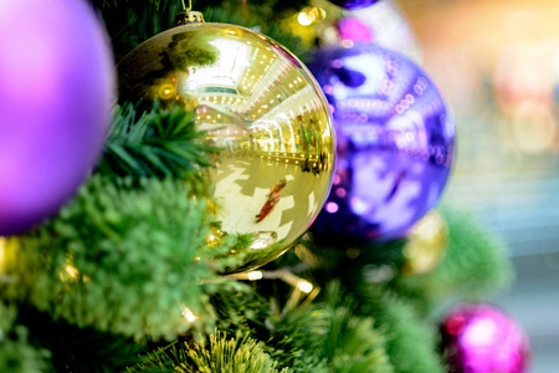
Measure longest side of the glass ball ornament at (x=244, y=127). ~113 mm
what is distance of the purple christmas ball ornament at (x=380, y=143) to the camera ~580 mm
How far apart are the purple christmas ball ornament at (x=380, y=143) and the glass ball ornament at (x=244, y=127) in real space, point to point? ~157 mm
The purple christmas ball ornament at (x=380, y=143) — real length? ~118 mm
